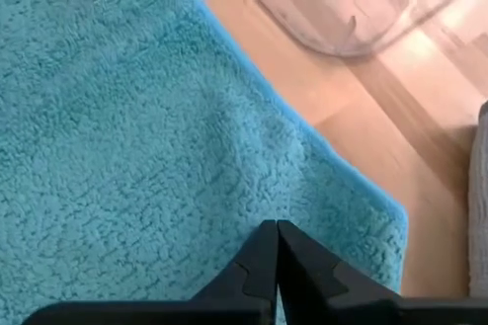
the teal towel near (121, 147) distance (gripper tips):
6.8 cm
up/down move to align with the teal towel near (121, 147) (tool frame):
up: 2.4 cm
